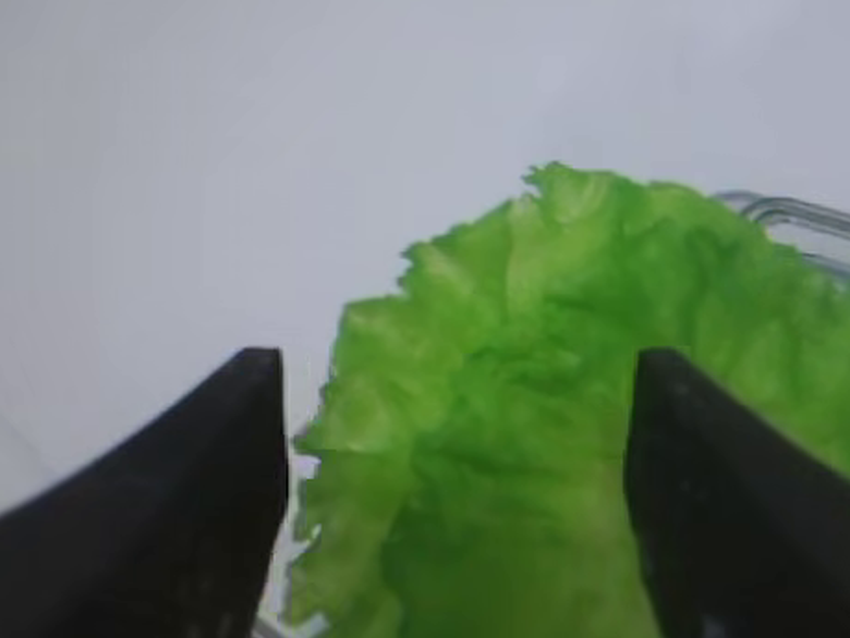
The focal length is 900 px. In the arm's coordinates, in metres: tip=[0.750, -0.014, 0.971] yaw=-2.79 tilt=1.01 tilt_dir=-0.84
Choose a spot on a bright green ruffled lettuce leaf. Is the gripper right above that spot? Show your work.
Bright green ruffled lettuce leaf: pixel (468, 570)
Spot straight below the gripper: (548, 467)
Gap right in the picture ≈ -0.014 m
Gap up in the picture ≈ -0.015 m
Picture right, in the arm's axes = (cos(yaw), sin(yaw)) = (cos(-2.79), sin(-2.79)) = (-0.939, -0.344)
Picture up, in the arm's axes = (-sin(yaw), cos(yaw)) = (0.344, -0.939)
Move = gap right * picture right + gap up * picture up = -0.014 * (-0.939, -0.344) + (-0.015) * (0.344, -0.939) = (0.008, 0.019) m
Goal = tip + move = (0.750, -0.014) + (0.008, 0.019) = (0.758, 0.005) m
Length of the move = sqrt(0.008^2 + 0.019^2) = 0.021 m
Lined up (within 0.02 m)? 0.021 >= 0.02, so no
